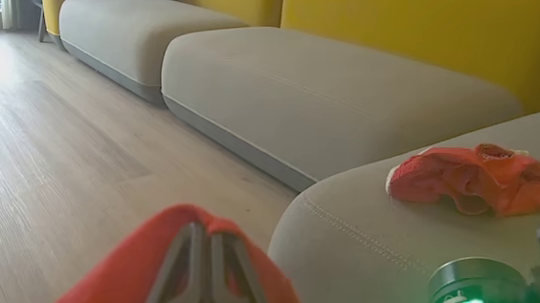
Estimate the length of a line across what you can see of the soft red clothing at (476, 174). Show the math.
True size ≈ 9.2 cm
Edges: (475, 213), (477, 146)
Apparent size = √((477 − 475)² + (213 − 146)²) = 67 px
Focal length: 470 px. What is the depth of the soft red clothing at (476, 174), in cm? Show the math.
Distance = focal length × true size ÷ apparent size = 470 × 9.2 ÷ 67 = 64.5 cm
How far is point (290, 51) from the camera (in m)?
1.564
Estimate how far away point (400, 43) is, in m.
1.639
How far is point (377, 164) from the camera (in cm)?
77.5
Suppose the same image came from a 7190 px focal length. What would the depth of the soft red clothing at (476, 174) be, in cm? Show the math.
Distance = focal length × true size ÷ apparent size = 7190 × 9.2 ÷ 67 = 987.3 cm
